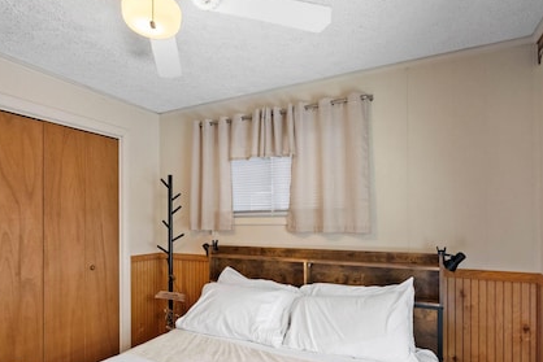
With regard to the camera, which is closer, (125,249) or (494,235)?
(494,235)

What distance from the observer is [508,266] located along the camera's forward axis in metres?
1.98

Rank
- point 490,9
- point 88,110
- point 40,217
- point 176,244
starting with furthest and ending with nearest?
point 176,244, point 88,110, point 40,217, point 490,9

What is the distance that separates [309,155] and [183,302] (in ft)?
5.89

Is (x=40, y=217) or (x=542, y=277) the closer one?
(x=542, y=277)

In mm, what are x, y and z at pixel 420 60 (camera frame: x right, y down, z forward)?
(954, -767, 2278)

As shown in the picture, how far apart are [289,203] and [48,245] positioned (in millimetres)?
1832

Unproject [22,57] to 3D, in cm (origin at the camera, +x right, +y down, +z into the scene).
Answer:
(-164, -80, 210)

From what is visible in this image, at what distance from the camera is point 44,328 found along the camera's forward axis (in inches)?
83.1

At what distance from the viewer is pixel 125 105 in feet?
9.57

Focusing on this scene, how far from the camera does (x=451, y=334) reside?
203cm

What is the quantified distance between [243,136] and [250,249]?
96 centimetres

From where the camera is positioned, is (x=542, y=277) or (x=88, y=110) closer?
(x=542, y=277)

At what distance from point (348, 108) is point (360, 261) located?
43.3 inches

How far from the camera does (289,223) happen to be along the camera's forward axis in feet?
8.35

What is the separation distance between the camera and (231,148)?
2800 mm

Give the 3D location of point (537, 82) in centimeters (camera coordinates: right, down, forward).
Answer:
(151, -54, 203)

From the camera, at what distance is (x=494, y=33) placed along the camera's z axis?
6.56 ft

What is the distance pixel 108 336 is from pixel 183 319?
0.97 m

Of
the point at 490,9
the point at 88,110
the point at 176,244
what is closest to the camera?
the point at 490,9

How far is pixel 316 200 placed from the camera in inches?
98.0

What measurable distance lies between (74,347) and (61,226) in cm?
95

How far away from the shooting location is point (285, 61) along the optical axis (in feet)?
7.36
